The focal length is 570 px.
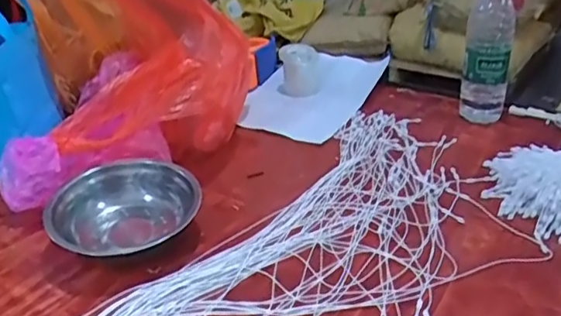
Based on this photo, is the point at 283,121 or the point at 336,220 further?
the point at 283,121

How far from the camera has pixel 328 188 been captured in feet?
2.328

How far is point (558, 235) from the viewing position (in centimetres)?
60.5

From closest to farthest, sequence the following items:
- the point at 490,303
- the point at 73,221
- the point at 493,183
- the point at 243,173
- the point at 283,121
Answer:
the point at 490,303
the point at 73,221
the point at 493,183
the point at 243,173
the point at 283,121

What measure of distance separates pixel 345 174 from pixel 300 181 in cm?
6.0

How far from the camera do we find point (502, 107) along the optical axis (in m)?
0.878

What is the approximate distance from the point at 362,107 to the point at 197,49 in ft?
0.995

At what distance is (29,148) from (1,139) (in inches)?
3.12

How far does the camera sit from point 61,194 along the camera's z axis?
641 millimetres

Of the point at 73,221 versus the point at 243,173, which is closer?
the point at 73,221

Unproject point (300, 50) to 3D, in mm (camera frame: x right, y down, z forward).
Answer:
(36, -193, 1022)

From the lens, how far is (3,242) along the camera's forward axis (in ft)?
2.159

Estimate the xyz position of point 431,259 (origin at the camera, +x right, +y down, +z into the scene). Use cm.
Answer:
(15.8, 10.5, 59.1)

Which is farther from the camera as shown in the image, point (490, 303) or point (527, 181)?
point (527, 181)

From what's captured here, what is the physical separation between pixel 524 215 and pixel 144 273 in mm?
426

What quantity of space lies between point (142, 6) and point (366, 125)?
0.369m

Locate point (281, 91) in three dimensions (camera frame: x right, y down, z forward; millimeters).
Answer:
(2, -120, 1032)

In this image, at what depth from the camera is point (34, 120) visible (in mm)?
737

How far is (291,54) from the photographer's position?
1012mm

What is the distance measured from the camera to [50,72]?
2.745 feet

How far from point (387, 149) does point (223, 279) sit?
33.6 centimetres

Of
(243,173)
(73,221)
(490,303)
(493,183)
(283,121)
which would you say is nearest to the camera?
(490,303)

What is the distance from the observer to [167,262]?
0.613 meters
